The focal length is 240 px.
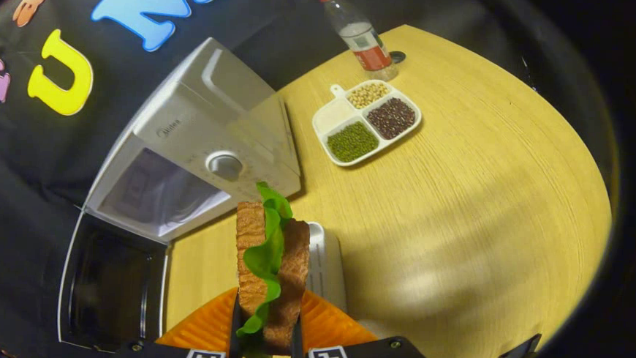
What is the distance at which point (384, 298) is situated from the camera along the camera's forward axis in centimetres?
21.8

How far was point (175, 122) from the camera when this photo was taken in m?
0.199

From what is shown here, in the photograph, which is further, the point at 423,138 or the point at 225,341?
the point at 423,138

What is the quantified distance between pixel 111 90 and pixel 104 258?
53.4 cm

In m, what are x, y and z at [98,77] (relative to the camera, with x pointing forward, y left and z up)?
(0.359, 0.561, 0.337)

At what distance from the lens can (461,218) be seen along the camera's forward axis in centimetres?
22.2

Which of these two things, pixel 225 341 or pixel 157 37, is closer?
pixel 225 341

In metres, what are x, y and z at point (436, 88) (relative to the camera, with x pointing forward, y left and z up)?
(0.319, -0.202, 0.163)

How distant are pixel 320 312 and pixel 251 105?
0.300 metres

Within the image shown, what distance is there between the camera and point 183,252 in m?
0.438

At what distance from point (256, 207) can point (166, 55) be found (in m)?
0.587

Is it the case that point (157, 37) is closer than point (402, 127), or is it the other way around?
point (402, 127)

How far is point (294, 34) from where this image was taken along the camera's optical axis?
0.466 m

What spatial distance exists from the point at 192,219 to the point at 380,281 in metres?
0.374

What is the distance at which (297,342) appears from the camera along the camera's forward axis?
0.075 metres

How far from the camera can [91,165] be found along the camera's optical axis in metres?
0.529

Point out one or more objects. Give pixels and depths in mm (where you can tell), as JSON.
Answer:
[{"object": "bench", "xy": [466, 213]}, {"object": "sandwich", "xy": [269, 265], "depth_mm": 106}]

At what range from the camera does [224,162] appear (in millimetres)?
258
